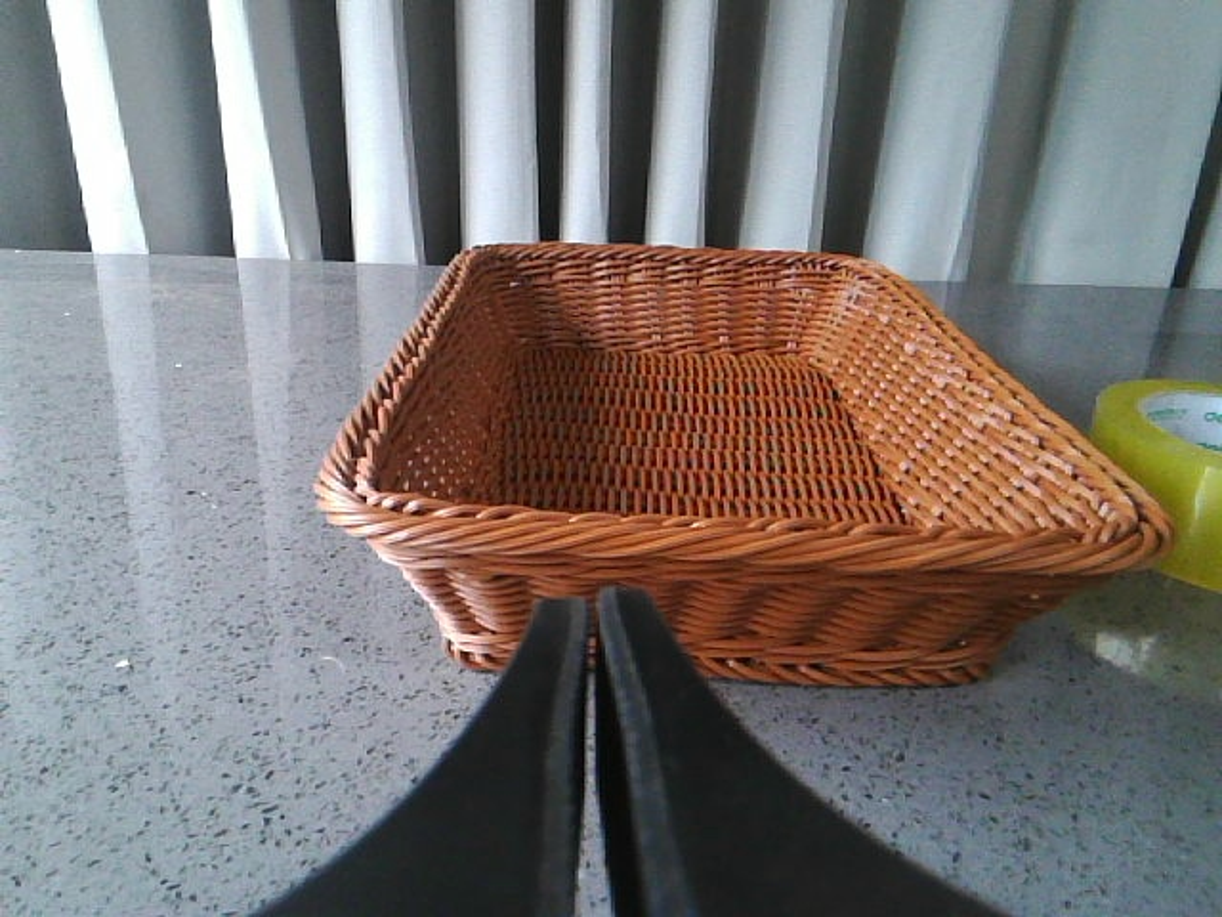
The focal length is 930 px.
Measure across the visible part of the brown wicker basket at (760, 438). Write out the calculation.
Real size ≈ 24.1 cm
Opposite edges: (335, 445), (1134, 484)
Size in the image = sqrt((1134 - 335)^2 + (484 - 445)^2) = 800 px
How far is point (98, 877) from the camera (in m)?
0.225
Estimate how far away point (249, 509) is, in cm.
38.8
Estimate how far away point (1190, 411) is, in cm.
41.7
